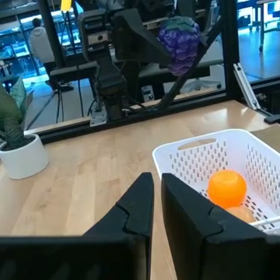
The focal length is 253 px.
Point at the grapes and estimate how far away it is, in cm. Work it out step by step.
Location: (179, 45)
Endpoints: (173, 16), (190, 66)
Span in pixels = sqrt((190 - 173)**2 + (66 - 16)**2) = 53 px
Real span ~ 5.9 cm
Distance = focal length * real span / span in pixels = 253 * 5.9 / 53 = 28.2 cm
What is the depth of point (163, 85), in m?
1.115
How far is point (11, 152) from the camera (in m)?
0.549
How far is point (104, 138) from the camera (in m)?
0.694
